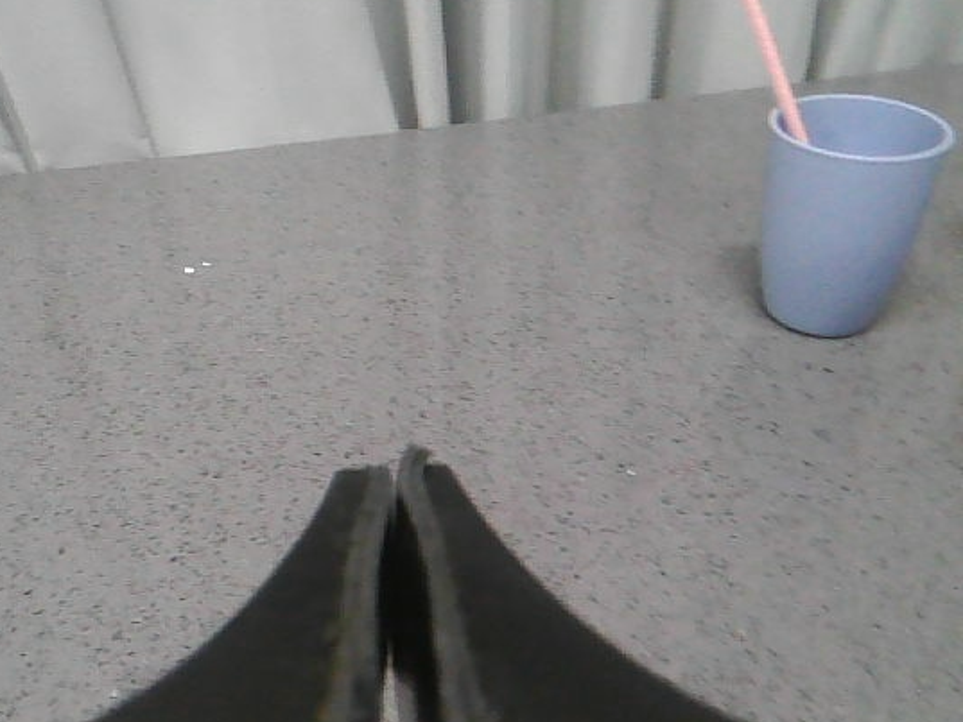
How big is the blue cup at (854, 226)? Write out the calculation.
True span ≈ 12.1 cm
Opposite edges: (846, 336), (864, 96)
Span in pixels = sqrt((864 - 846)^2 + (336 - 96)^2) = 241 px
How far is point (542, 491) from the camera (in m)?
0.379
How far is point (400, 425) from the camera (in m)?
0.421
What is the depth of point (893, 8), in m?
0.736
